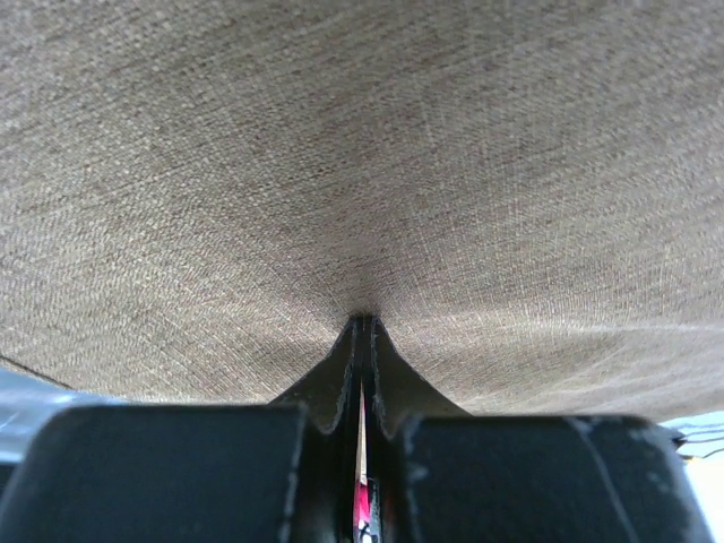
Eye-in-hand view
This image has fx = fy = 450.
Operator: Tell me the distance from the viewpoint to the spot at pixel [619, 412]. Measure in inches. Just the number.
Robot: 12.0
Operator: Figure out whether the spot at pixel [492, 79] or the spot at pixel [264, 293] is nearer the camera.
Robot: spot at pixel [492, 79]
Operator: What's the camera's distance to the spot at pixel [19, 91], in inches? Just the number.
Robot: 2.7
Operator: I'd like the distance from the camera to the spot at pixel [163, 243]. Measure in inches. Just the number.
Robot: 4.1
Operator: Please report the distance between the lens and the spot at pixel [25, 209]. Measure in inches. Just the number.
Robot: 3.5
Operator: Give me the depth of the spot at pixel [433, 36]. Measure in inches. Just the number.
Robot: 2.8
